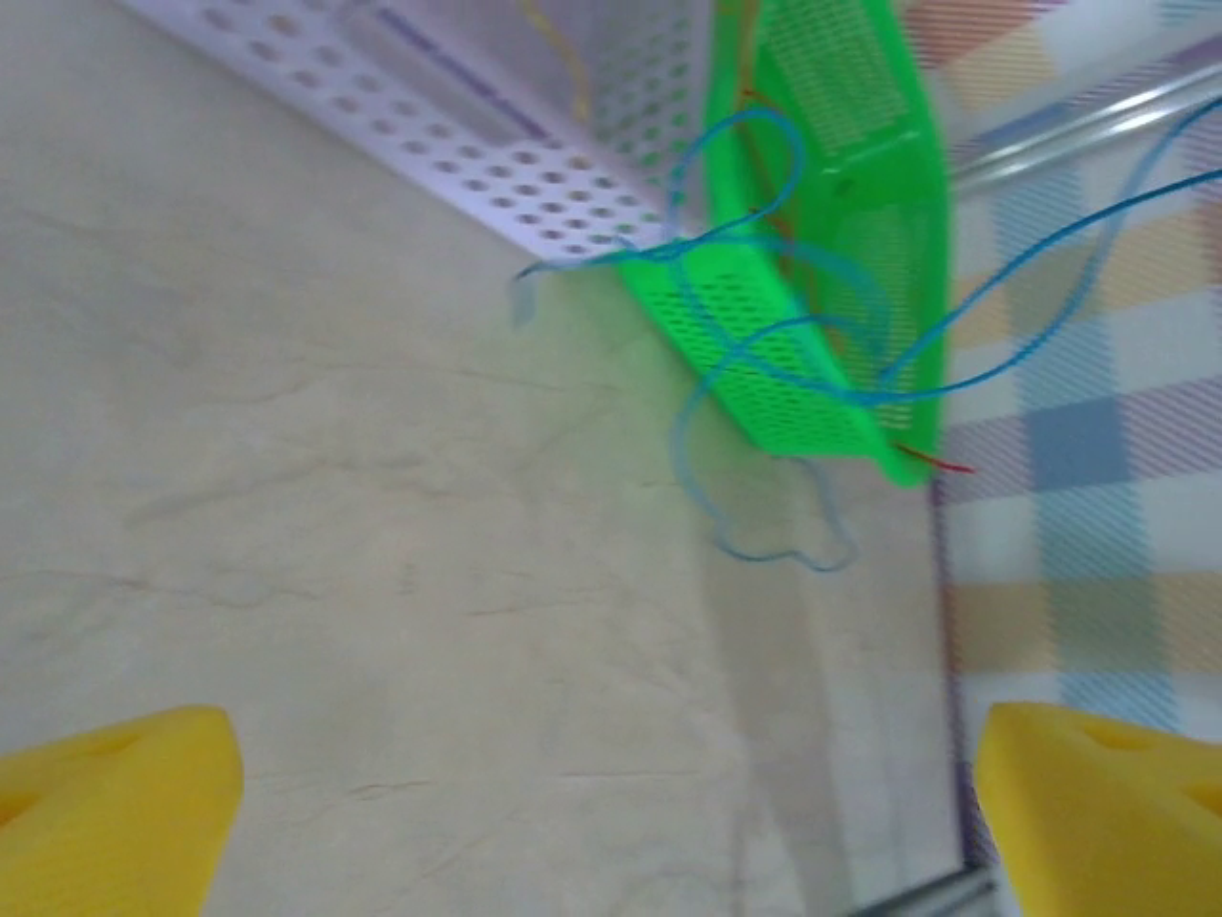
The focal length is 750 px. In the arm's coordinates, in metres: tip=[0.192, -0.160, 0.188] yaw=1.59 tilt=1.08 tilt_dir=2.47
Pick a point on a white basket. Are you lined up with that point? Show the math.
White basket: at (451, 90)
Going straight down, the gripper lands at: (108, 715)
Gap right in the picture ≈ 0.046 m
Gap up in the picture ≈ 0.195 m
Picture right, in the arm's axes = (cos(yaw), sin(yaw)) = (cos(1.59), sin(1.59)) = (-0.019, 1.000)
Picture up, in the arm's axes = (-sin(yaw), cos(yaw)) = (-1.000, -0.019)
Move = gap right * picture right + gap up * picture up = 0.046 * (-0.019, 1.000) + 0.195 * (-1.000, -0.019) = (-0.196, 0.042) m
Target = tip + move = (0.192, -0.160) + (-0.196, 0.042) = (-0.004, -0.118) m
Distance to move = sqrt((-0.196)^2 + 0.042^2) = 0.200 m
Lined up (within 0.02 m)? 0.200 >= 0.02, so no
